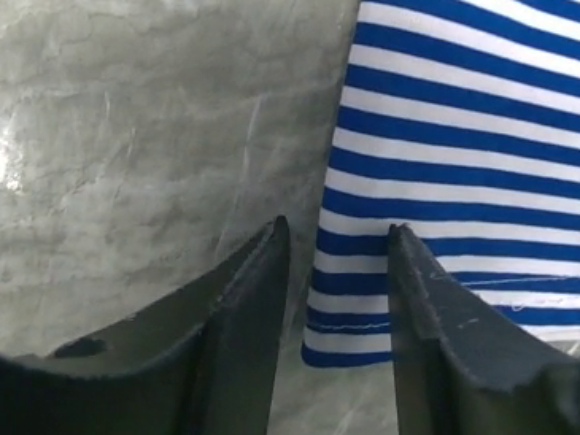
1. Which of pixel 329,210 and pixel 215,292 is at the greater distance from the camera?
pixel 329,210
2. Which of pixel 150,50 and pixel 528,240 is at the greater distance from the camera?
pixel 528,240
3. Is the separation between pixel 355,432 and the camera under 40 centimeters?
Yes.
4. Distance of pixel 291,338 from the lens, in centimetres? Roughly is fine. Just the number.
17
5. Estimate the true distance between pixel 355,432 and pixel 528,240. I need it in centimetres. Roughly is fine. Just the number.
7
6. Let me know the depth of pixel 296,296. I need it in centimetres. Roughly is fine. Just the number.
16
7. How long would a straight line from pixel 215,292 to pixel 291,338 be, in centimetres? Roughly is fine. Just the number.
7
